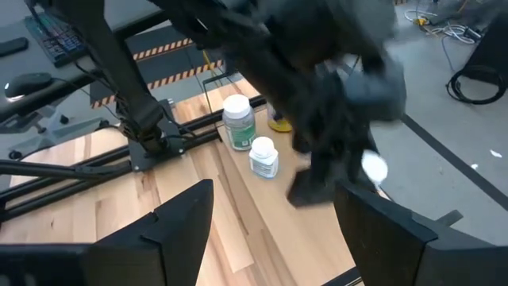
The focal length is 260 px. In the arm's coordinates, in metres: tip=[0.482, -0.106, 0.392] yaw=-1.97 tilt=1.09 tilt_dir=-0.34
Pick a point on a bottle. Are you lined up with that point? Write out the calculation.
Bottle: at (263, 154)
Spot straight below the gripper: below the picture
Error right in the picture ≈ -0.021 m
Error up in the picture ≈ 0.232 m
Picture right, in the arm's axes = (cos(yaw), sin(yaw)) = (cos(-1.97), sin(-1.97)) = (-0.389, -0.921)
Picture up, in the arm's axes = (-sin(yaw), cos(yaw)) = (0.921, -0.389)
Move = error right × picture right + error up × picture up = -0.021 × (-0.389, -0.921) + 0.232 × (0.921, -0.389) = (0.222, -0.071) m
Goal = tip + move = (0.482, -0.106) + (0.222, -0.071) = (0.704, -0.177) m
Distance to move = √(0.222² + (-0.071)²) = 0.233 m
Lined up (within 0.02 m)? 0.233 ≥ 0.02, so no
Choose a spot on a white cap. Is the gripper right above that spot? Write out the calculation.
White cap: at (235, 106)
Spot straight below the gripper: below the picture
Error right in the picture ≈ -0.069 m
Error up in the picture ≈ 0.321 m
Picture right, in the arm's axes = (cos(yaw), sin(yaw)) = (cos(-1.97), sin(-1.97)) = (-0.389, -0.921)
Picture up, in the arm's axes = (-sin(yaw), cos(yaw)) = (0.921, -0.389)
Move = error right × picture right + error up × picture up = -0.069 × (-0.389, -0.921) + 0.321 × (0.921, -0.389) = (0.322, -0.061) m
Goal = tip + move = (0.482, -0.106) + (0.322, -0.061) = (0.804, -0.167) m
Distance to move = √(0.322² + (-0.061)²) = 0.328 m
Lined up (within 0.02 m)? 0.328 ≥ 0.02, so no
